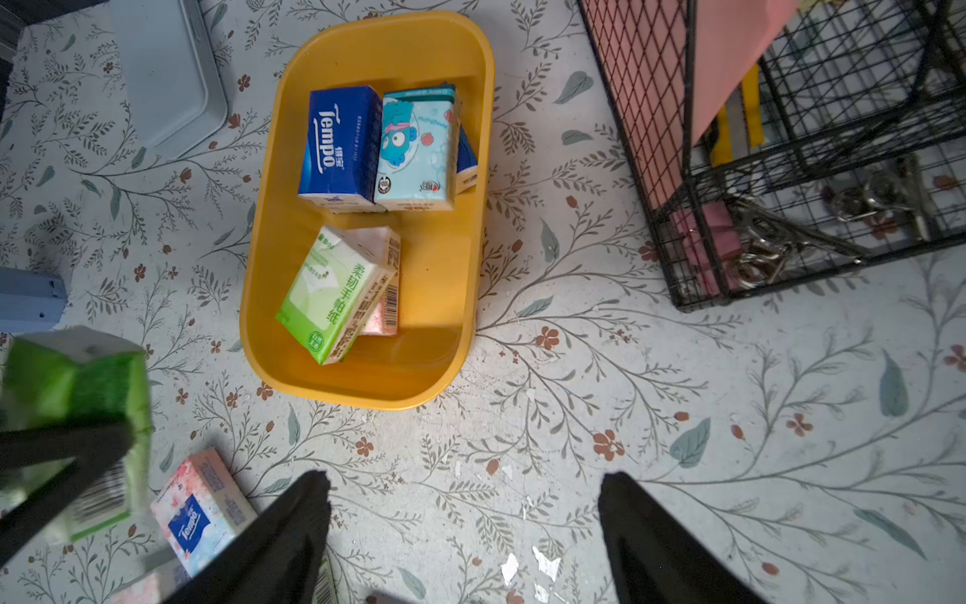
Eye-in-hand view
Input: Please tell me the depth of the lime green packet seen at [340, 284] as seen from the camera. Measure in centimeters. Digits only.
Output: 22.2
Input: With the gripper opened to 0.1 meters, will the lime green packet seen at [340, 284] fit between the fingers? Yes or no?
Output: yes
